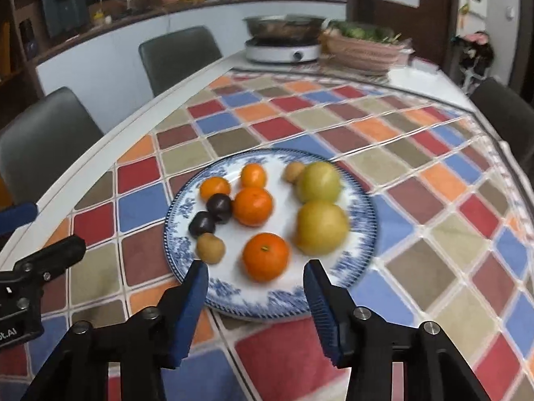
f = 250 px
Of the basket at pixel x=365, y=51 and the small brown fruit at pixel x=211, y=247, the shallower in depth is the small brown fruit.
Of the plate at pixel x=367, y=228 and the oranges at pixel x=265, y=256, the shallower in depth is the oranges.
Of the pan at pixel x=284, y=25 and the dark plums at pixel x=219, y=207, the shallower in depth is the dark plums.
